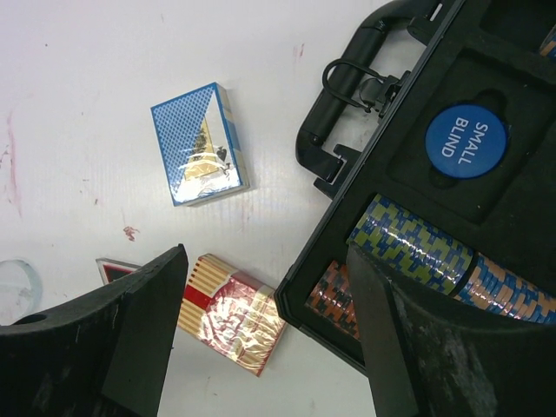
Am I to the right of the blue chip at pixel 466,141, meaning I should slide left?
No
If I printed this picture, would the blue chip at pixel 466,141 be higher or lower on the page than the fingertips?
Higher
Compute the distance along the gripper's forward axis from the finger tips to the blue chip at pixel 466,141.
97 mm
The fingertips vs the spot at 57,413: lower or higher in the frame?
Higher
